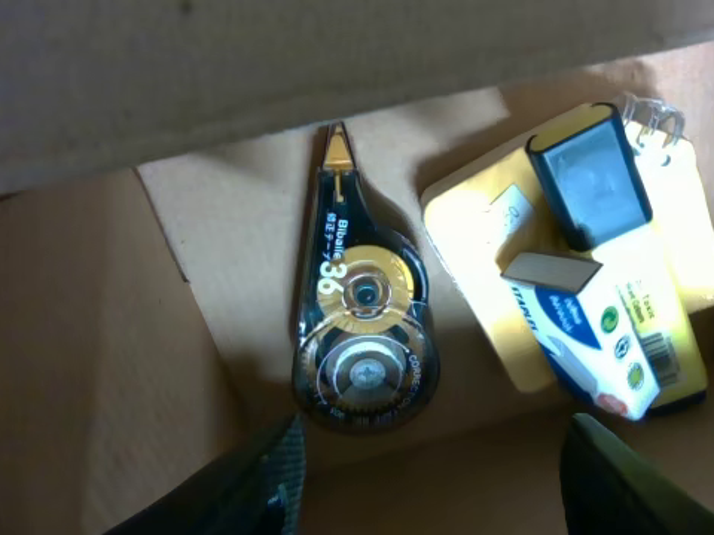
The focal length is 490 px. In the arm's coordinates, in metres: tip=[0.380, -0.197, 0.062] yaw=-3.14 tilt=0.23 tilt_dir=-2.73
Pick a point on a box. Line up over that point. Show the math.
Box: pixel (109, 320)
Where the gripper would land: (387, 312)
Error right in the image ~ -0.065 m
Error up in the image ~ 0.016 m
Image right, in the arm's axes = (cos(yaw), sin(yaw)) = (cos(-3.14), sin(-3.14)) = (-1.000, -0.002)
Image up, in the arm's axes = (-sin(yaw), cos(yaw)) = (0.002, -1.000)
Move = error right * image right + error up * image up = -0.065 * (-1.000, -0.002) + 0.016 * (0.002, -1.000) = (0.065, -0.016) m
New position = tip + move = (0.380, -0.197) + (0.065, -0.016) = (0.445, -0.213) m
Length of the move = sqrt(0.065**2 + (-0.016)**2) = 0.067 m
Lined up before moving (within 0.02 m)? 0.067 >= 0.02, so no
